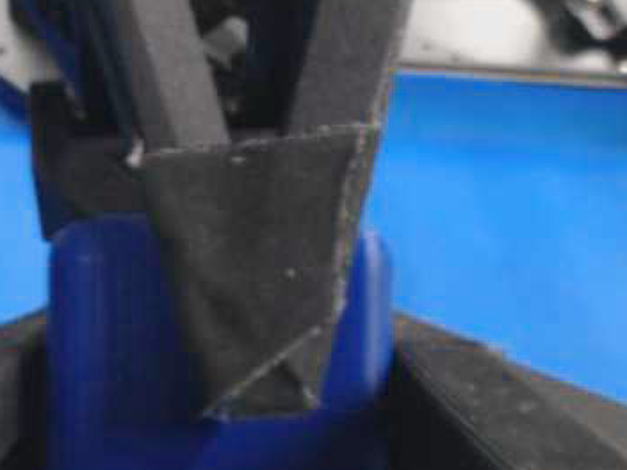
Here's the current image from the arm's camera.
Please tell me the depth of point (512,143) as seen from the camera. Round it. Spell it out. Sixty-four centimetres
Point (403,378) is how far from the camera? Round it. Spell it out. Fourteen centimetres
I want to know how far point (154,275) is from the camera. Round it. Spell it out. Twelve centimetres
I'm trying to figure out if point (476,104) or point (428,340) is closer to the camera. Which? Point (428,340)
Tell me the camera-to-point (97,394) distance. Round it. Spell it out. Twelve centimetres
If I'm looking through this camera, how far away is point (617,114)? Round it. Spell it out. Sixty-five centimetres
